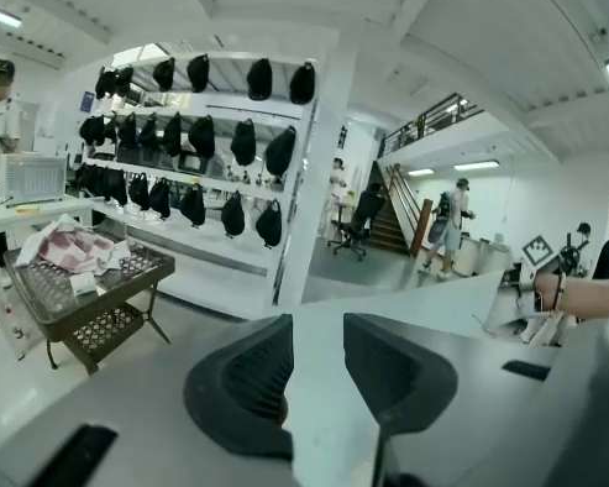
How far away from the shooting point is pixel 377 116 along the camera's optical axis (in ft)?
19.74

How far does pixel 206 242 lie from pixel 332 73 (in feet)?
5.43

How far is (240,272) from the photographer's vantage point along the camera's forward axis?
182.4cm

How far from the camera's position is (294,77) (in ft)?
2.59

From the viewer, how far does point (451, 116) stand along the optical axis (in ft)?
9.41

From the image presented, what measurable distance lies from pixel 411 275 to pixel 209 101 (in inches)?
302.43

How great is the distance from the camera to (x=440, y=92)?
3.63 m

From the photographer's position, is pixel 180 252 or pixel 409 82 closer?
pixel 180 252

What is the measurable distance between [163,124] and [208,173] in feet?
1.55

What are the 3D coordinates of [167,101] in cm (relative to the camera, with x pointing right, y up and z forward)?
(-462.2, 453.2, 437.7)

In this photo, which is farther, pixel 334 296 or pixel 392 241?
pixel 392 241

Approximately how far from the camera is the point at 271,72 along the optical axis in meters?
0.81

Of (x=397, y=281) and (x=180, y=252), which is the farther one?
(x=397, y=281)

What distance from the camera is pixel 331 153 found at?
140.7 cm

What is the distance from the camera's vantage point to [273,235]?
1.03m

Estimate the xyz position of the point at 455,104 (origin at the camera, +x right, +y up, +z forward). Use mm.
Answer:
(3255, 2960, 2663)

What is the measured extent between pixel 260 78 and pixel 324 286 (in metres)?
1.76

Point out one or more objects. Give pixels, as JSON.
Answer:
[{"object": "tablecloth", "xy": [74, 247]}]
